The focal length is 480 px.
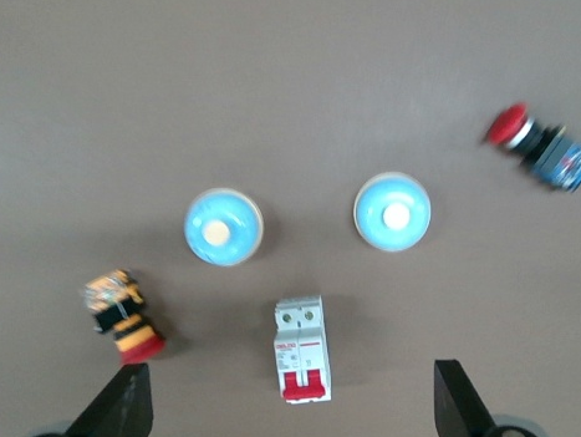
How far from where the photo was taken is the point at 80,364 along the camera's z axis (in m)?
0.447

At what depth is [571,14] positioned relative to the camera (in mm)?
374

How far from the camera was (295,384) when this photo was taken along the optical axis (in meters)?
0.361

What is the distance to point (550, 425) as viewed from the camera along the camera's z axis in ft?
1.353

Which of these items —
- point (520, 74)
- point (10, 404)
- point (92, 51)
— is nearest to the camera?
point (520, 74)

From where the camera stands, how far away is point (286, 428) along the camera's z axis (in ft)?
1.429

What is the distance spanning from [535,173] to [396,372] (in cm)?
20.9

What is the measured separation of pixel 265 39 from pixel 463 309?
286 millimetres

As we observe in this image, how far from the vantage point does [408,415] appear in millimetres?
424

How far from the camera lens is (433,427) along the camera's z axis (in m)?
0.423

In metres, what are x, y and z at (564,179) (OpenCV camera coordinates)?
(0.216, -0.030, 0.364)

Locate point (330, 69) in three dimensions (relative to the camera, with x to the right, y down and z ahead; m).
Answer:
(0.034, -0.126, 0.399)

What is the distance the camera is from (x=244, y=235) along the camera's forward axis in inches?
15.35

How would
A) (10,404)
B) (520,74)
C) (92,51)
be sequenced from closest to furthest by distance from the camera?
1. (520,74)
2. (92,51)
3. (10,404)

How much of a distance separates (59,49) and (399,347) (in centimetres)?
39.2

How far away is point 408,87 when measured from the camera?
39.5cm

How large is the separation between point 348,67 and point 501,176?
159 millimetres

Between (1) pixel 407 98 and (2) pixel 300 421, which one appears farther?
(2) pixel 300 421

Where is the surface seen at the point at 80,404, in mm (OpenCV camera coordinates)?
(-188, 166, 451)

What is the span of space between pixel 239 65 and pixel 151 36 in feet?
0.261

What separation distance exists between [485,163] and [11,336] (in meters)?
0.444

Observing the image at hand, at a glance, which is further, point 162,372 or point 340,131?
point 162,372

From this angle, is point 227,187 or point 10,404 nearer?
point 227,187
